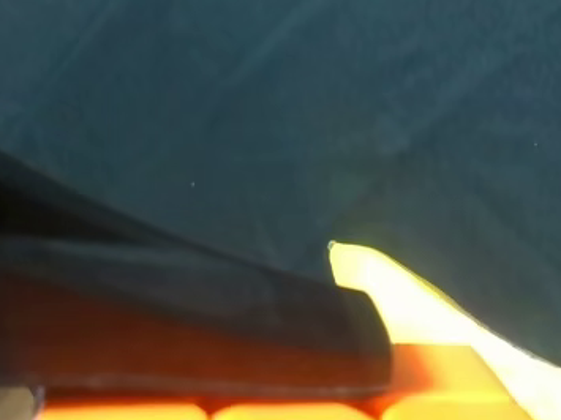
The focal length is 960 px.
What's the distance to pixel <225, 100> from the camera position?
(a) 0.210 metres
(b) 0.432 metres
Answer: b
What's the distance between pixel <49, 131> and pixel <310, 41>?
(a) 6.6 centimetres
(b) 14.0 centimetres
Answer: b
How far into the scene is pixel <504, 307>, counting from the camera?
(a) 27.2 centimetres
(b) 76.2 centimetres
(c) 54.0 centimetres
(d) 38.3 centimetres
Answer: d
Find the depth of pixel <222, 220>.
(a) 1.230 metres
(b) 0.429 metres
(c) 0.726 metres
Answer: b
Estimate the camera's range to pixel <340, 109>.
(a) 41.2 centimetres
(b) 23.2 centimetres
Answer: a
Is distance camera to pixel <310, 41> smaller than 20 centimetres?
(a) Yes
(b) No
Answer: b
